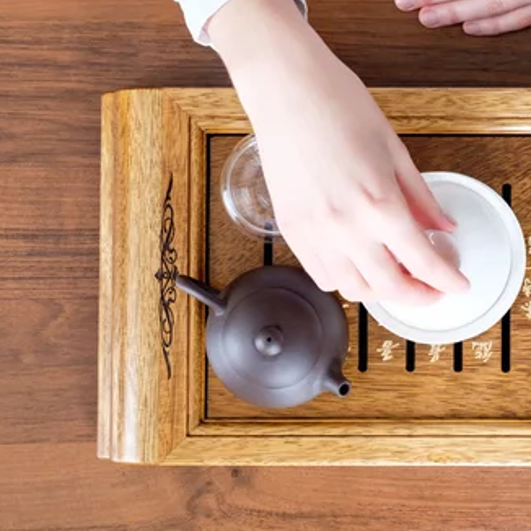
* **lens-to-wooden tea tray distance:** 98.0 centimetres
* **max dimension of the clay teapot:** 12.3 centimetres
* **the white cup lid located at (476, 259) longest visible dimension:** 10.1 centimetres
